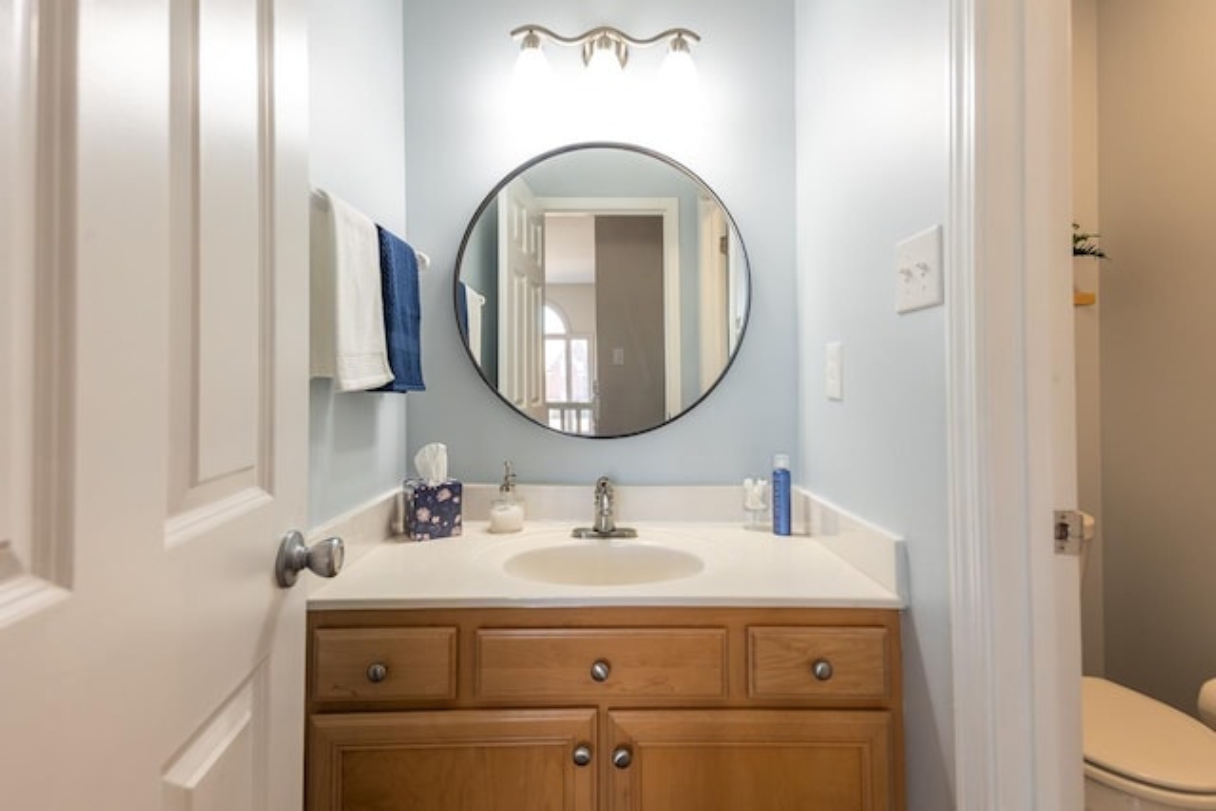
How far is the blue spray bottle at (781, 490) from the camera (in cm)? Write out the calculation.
Opposite edges: (781, 454), (782, 535)
True size ≈ 19.7 cm
Size in pixels = √((782 - 781)² + (535 - 454)²) = 81 px
Focal length ≈ 590 px
Distance = focal length · true size / size in pixels = 590 · 19.7 / 81 = 143.5 cm
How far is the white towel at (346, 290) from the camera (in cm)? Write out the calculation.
Opposite edges: (343, 200), (343, 392)
True size ≈ 35.0 cm
Size in pixels = 392 - 200 = 192 px
Distance = focal length · true size / size in pixels = 590 · 35.0 / 192 = 107.6 cm
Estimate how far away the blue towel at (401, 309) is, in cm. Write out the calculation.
Opposite edges: (399, 237), (401, 393)
True size ≈ 34.6 cm
Size in pixels = √((401 - 399)² + (393 - 237)²) = 156 px
Distance = focal length · true size / size in pixels = 590 · 34.6 / 156 = 130.9 cm
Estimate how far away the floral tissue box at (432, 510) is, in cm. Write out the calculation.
Opposite edges: (420, 482), (420, 541)
True size ≈ 14.0 cm
Size in pixels = 541 - 482 = 59 px
Distance = focal length · true size / size in pixels = 590 · 14.0 / 59 = 140.0 cm
